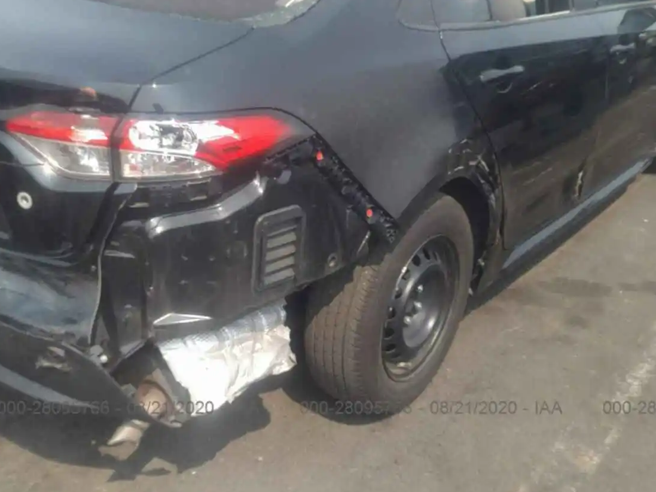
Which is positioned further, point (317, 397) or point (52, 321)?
point (317, 397)

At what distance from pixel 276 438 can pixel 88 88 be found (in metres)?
1.38

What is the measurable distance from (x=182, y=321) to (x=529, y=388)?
1.61 m

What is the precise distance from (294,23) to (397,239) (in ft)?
2.27

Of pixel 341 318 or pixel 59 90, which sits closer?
pixel 59 90

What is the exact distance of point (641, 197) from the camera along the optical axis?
5258 millimetres

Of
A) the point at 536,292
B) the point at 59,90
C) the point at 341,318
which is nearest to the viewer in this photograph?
the point at 59,90

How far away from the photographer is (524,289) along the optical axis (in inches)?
160

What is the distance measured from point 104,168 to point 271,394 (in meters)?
1.31

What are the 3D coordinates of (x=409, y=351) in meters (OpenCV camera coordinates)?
(0.27, 0.35, 3.09)

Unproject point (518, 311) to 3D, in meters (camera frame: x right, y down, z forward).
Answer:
(0.79, 0.27, 3.88)

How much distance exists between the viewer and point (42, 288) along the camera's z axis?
2.21 m

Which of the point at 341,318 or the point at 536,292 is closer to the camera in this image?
the point at 341,318

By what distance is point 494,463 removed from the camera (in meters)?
2.98

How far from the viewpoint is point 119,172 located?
82.6 inches

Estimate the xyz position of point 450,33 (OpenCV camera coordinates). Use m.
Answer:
(0.38, -0.66, 2.82)

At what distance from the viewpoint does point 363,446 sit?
2975 millimetres

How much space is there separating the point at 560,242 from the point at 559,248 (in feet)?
0.10

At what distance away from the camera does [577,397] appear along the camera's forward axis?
3363mm

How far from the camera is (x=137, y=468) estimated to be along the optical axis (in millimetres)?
2792

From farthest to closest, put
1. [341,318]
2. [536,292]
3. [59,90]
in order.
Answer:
[536,292] > [341,318] > [59,90]

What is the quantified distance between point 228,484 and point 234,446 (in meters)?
0.17

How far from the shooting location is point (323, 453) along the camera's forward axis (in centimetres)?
293
